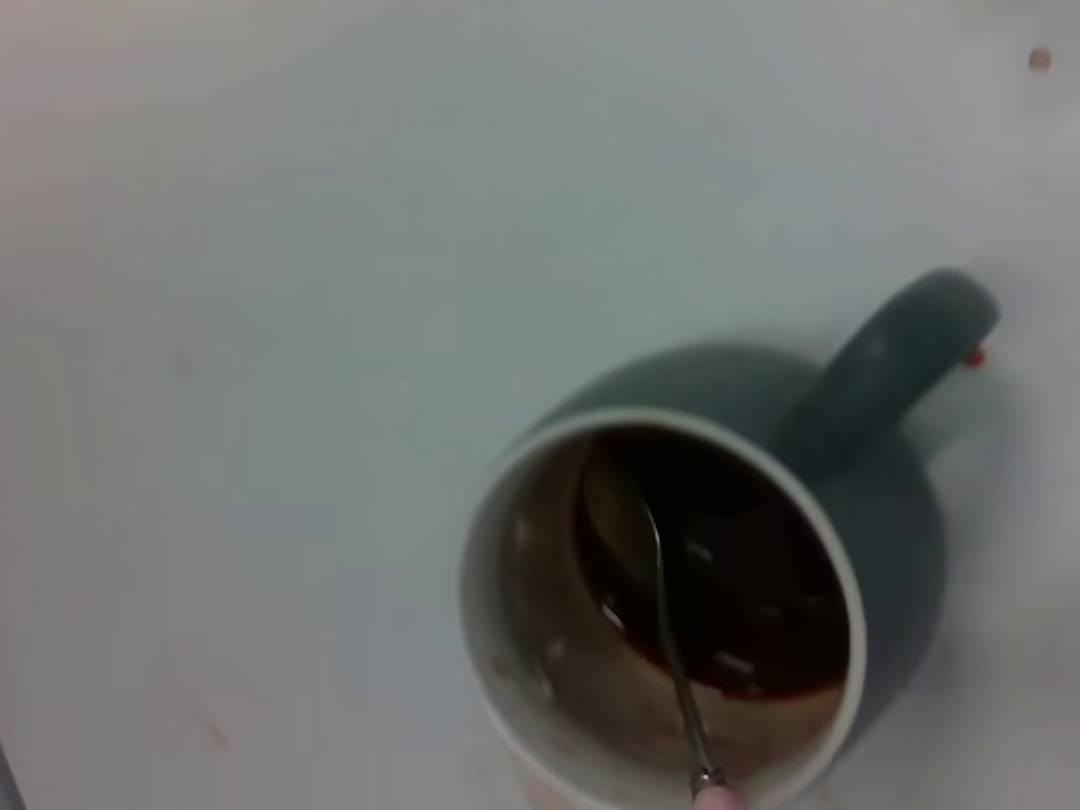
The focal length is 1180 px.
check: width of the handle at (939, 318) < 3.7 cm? Yes.
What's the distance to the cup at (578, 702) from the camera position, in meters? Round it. 0.25 m.
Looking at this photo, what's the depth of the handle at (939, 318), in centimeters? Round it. 21 cm.
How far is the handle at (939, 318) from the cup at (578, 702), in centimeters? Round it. 11 cm.
